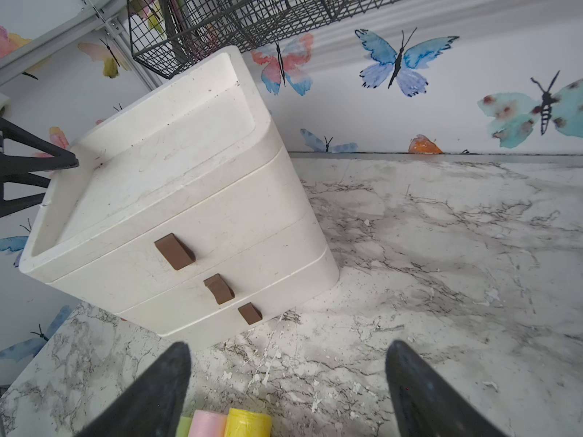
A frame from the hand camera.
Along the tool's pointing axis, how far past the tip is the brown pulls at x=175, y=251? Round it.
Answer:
approximately 13 centimeters
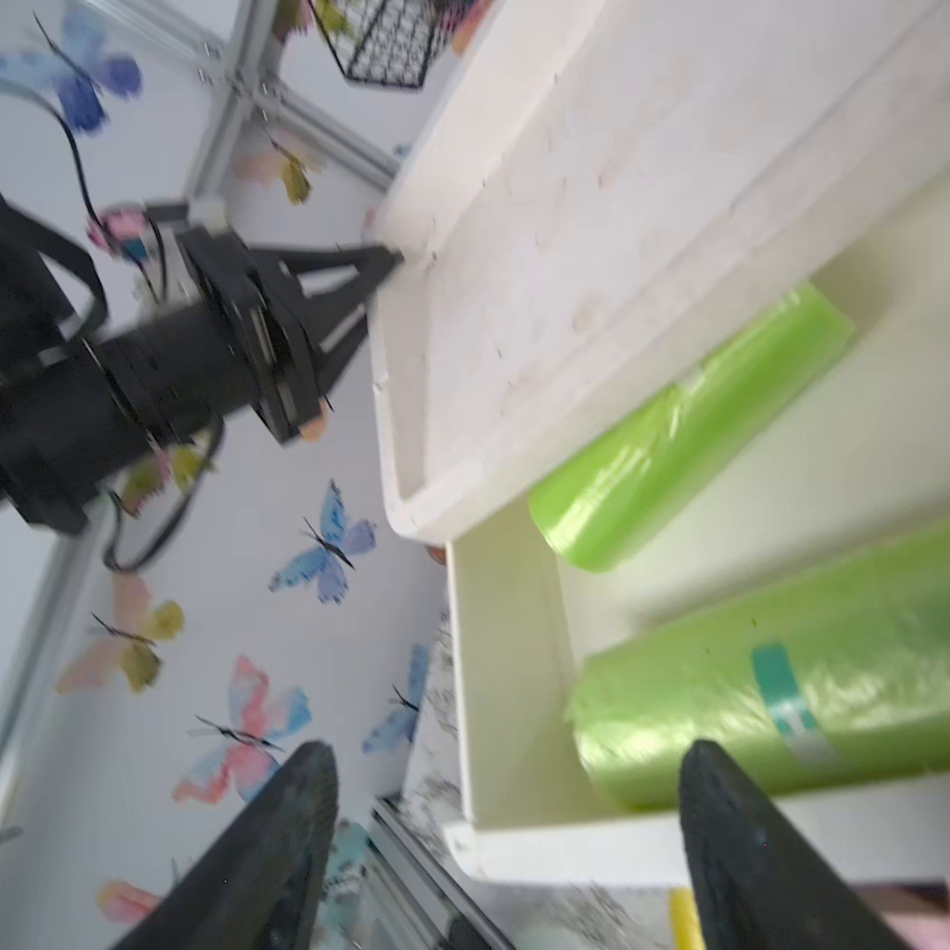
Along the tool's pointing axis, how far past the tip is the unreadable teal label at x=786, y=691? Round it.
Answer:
approximately 4 centimeters
